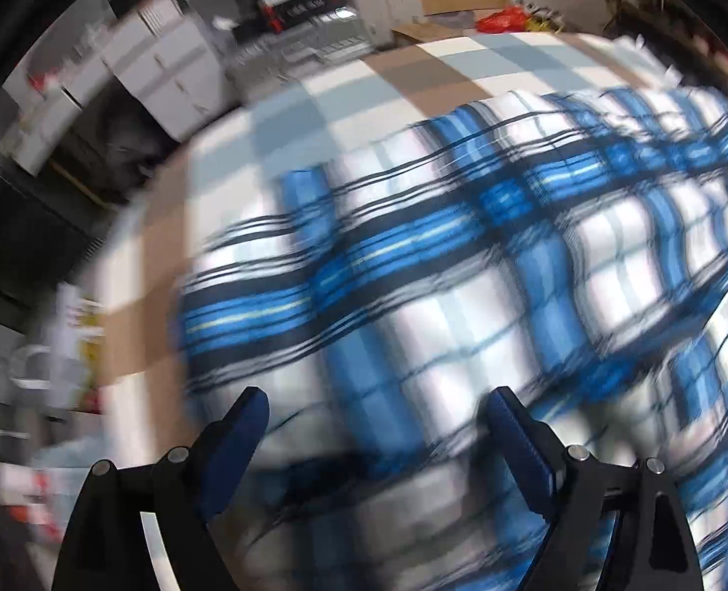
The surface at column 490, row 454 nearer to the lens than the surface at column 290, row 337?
Yes.
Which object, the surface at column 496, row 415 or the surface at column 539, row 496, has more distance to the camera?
The surface at column 496, row 415.
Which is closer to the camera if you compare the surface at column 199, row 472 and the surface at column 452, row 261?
The surface at column 199, row 472.
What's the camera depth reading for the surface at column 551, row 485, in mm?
56 mm.
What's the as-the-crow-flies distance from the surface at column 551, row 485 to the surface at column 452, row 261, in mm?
93 mm.
